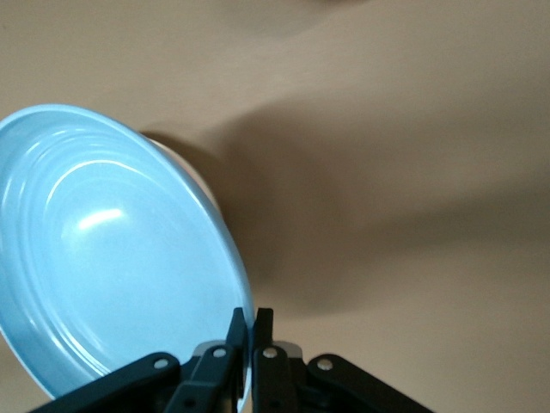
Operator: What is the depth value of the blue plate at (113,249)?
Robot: It's roughly 17.8 centimetres from the lens.
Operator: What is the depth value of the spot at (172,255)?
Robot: It's roughly 16.9 centimetres from the lens.
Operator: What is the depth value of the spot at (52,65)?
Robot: It's roughly 34.0 centimetres from the lens.
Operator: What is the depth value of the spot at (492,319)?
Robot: It's roughly 28.6 centimetres from the lens.
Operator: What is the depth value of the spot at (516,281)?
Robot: It's roughly 27.0 centimetres from the lens.
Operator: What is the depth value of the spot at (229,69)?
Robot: It's roughly 28.6 centimetres from the lens.
